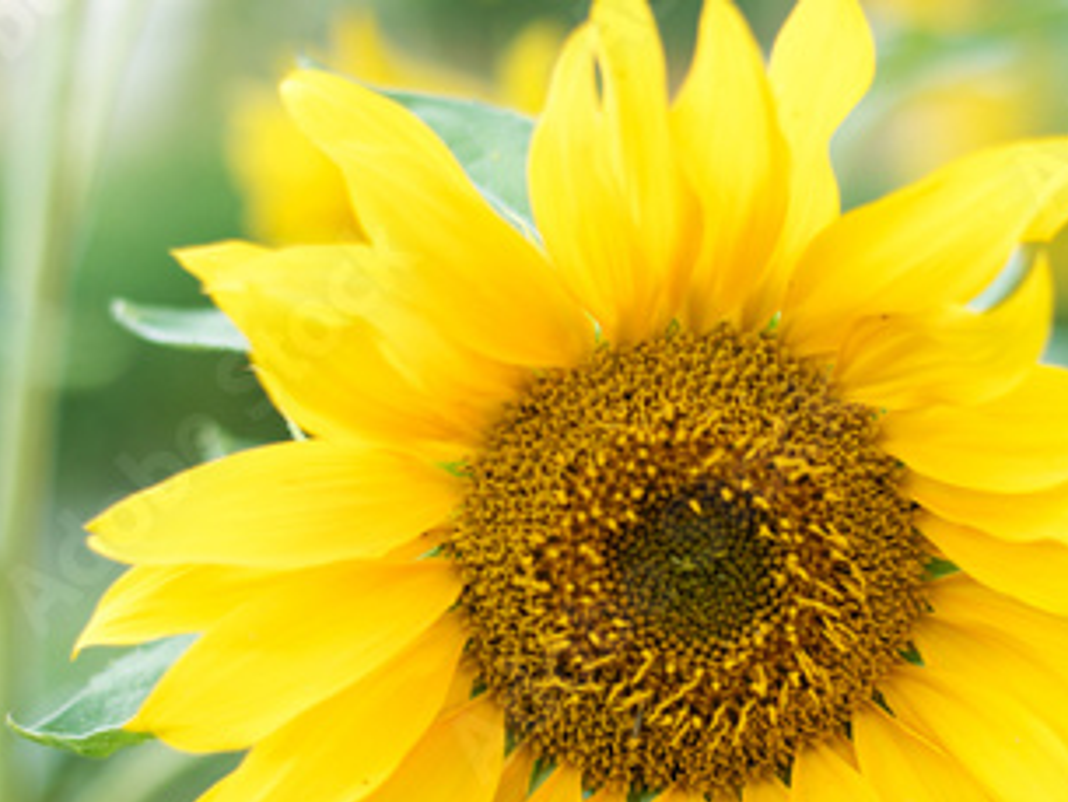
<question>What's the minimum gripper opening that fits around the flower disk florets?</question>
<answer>About 0.064 meters.</answer>
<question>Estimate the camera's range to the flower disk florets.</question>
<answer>About 0.375 meters.</answer>
